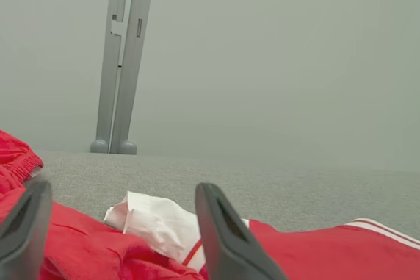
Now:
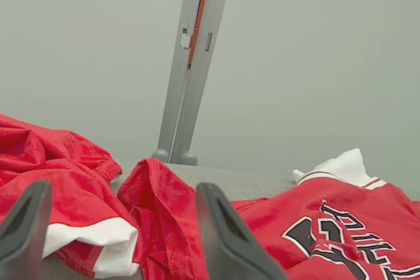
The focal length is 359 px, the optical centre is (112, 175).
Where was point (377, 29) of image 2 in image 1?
[299, 13]
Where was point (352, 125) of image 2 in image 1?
[281, 107]
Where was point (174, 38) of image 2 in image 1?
[104, 25]
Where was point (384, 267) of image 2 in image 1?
hidden
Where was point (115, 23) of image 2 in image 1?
[42, 10]
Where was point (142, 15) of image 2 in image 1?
[69, 1]
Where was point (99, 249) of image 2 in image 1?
hidden
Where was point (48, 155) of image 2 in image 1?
out of view
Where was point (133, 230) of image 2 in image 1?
hidden
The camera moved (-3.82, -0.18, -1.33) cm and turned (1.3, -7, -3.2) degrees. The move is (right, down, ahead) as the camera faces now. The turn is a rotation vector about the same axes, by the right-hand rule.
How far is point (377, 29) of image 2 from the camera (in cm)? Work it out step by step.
Same point in image 1: (299, 13)
Lens distortion: too large to triangulate
Depth by eye ≈ 70.1 cm
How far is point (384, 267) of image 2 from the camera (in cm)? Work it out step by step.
Same point in image 1: hidden, so can't triangulate
Depth by eye ≈ 31.1 cm
